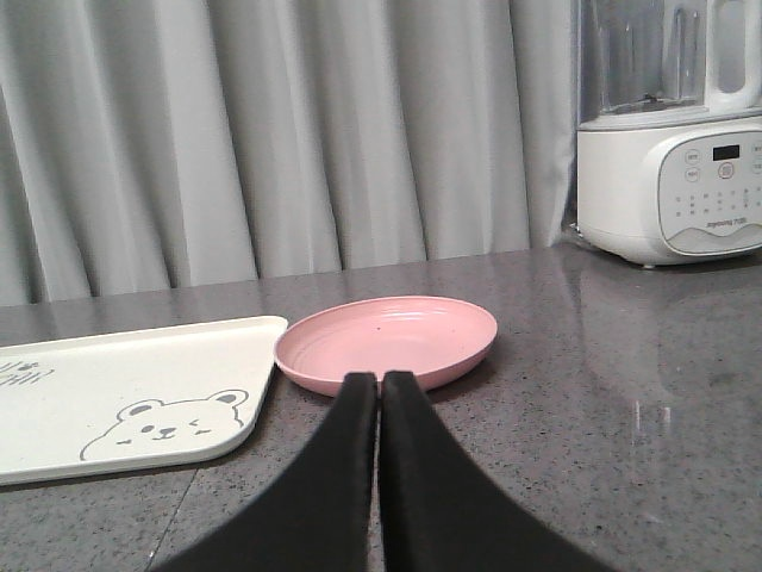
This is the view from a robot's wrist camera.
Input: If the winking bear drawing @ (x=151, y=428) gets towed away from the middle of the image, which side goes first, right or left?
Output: Left
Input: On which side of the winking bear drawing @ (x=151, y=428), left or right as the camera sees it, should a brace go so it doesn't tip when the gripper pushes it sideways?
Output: Left
